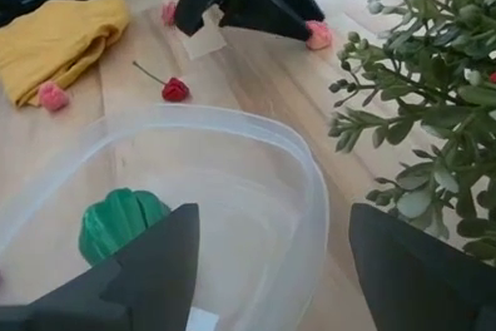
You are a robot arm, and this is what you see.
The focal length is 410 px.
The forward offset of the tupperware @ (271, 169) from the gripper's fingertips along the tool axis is 0.16 m.
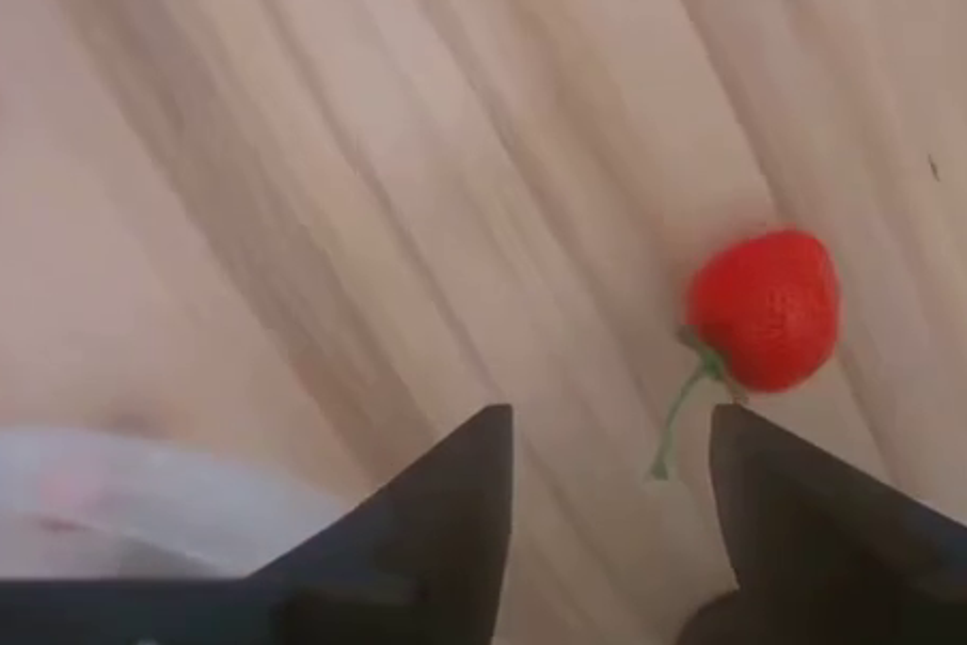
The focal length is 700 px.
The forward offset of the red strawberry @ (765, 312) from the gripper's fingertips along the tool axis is 0.06 m.
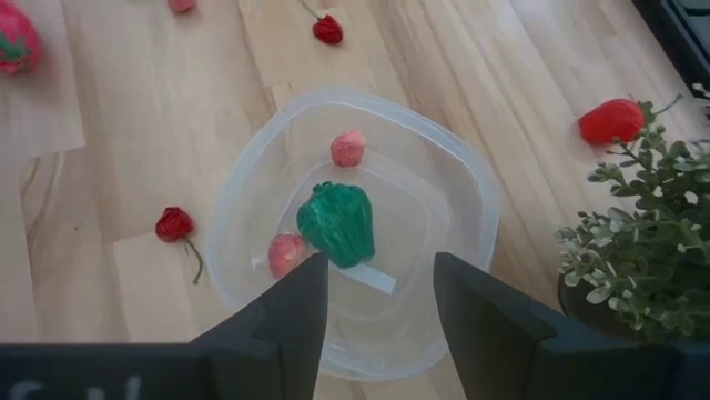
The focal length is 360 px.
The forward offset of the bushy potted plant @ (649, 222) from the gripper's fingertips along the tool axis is 0.05 m.
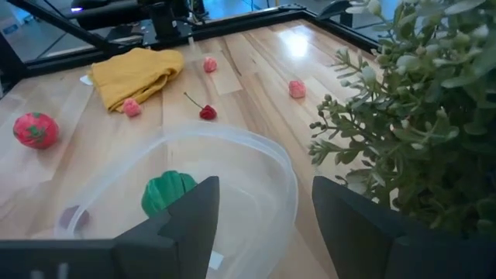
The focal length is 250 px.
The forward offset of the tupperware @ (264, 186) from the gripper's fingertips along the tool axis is 0.13 m.
